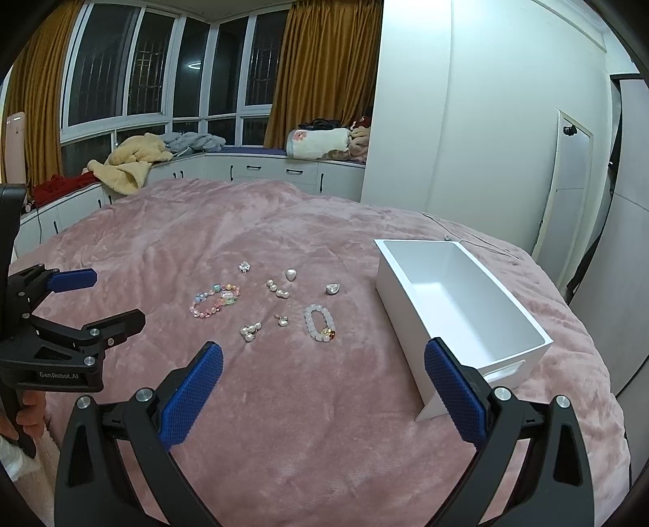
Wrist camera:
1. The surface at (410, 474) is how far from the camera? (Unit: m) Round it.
0.18 metres
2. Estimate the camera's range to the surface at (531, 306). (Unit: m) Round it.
0.41 metres
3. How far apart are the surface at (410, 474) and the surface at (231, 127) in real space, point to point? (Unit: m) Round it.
2.97 metres
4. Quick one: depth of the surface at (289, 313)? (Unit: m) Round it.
0.38 metres
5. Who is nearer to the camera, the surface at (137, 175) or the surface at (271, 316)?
the surface at (271, 316)
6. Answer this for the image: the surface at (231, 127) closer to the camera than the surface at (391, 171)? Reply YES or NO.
NO
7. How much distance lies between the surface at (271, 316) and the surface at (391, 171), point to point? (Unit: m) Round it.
1.17 metres
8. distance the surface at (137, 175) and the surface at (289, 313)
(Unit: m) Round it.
1.56 metres
